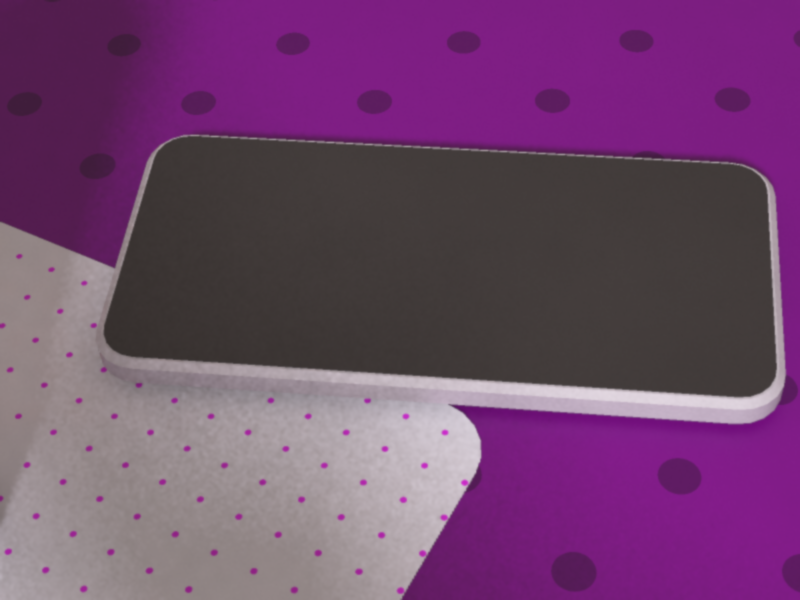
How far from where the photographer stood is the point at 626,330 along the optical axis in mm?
332

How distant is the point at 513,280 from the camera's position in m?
0.342

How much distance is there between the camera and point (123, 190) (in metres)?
0.377

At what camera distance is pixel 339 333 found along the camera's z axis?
33.5 cm

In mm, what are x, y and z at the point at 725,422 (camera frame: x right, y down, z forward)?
(68, 26, 324)

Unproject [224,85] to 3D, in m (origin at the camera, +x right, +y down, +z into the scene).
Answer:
(-0.045, -0.055, 0.400)

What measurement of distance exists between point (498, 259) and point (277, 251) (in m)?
0.050

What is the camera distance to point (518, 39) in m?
0.407

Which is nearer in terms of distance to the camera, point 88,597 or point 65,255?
point 88,597

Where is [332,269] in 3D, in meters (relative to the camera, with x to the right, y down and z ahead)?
(-0.015, -0.007, 0.347)

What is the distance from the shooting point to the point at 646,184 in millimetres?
360

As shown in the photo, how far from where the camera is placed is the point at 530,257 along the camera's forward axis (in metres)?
0.347

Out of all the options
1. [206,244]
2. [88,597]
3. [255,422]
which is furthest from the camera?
[206,244]

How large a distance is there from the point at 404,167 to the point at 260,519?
0.096 metres

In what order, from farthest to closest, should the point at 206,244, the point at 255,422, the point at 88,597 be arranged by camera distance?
the point at 206,244 > the point at 255,422 > the point at 88,597

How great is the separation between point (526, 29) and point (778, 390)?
0.133m

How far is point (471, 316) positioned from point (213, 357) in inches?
2.21

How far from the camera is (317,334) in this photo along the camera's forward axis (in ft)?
1.098

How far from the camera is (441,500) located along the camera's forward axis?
31.6 cm

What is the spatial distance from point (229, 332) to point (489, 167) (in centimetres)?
7.5

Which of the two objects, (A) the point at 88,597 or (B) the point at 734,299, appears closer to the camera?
(A) the point at 88,597

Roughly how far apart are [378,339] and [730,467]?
0.257ft

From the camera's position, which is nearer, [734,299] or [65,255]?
[734,299]
